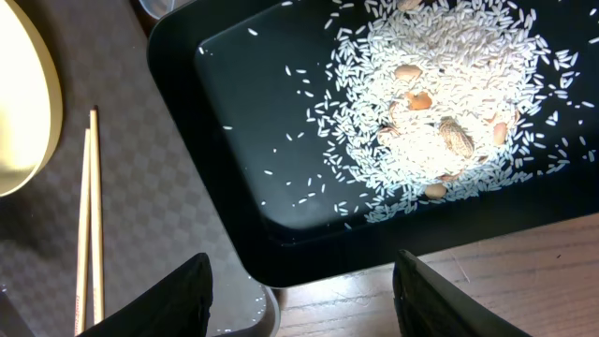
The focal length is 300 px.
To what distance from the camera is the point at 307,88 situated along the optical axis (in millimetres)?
208

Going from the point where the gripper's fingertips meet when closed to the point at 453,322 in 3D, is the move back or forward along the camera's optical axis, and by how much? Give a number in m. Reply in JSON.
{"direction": "back", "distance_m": 0.035}

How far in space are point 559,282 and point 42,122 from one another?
422 mm

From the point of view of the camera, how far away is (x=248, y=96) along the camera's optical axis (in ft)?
0.71

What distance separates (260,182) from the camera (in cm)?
23.3

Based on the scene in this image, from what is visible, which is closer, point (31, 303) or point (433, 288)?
point (433, 288)

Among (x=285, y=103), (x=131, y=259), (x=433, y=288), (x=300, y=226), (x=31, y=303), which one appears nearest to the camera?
(x=433, y=288)

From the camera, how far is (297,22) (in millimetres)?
198

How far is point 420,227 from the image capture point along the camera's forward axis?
0.21m

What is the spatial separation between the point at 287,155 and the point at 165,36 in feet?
0.36

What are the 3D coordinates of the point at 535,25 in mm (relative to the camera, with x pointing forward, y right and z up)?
(176, 140, 83)

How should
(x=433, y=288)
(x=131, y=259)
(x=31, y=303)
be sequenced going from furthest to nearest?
(x=31, y=303) → (x=131, y=259) → (x=433, y=288)

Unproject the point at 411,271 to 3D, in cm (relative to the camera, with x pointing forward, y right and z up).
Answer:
(8.0, 3.0, -2.8)

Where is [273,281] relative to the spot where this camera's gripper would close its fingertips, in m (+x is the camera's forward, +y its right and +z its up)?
(0.117, -0.016, -0.045)

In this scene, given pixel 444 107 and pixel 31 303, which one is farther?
pixel 31 303

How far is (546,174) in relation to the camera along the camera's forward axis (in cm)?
19.8

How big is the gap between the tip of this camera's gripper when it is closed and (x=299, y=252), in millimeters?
146

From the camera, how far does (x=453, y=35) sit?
183mm

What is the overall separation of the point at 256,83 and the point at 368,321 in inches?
8.35

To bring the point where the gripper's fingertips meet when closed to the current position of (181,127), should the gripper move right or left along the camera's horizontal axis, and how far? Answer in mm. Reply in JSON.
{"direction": "left", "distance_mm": 73}

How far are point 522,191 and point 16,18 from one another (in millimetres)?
368

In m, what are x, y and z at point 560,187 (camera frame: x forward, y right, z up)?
(0.189, 0.166, -0.013)

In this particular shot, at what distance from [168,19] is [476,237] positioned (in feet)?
0.73

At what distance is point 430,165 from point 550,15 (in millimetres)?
108

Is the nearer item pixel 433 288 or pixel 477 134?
pixel 433 288

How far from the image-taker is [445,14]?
0.595 feet

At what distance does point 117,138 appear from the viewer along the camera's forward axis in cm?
24.4
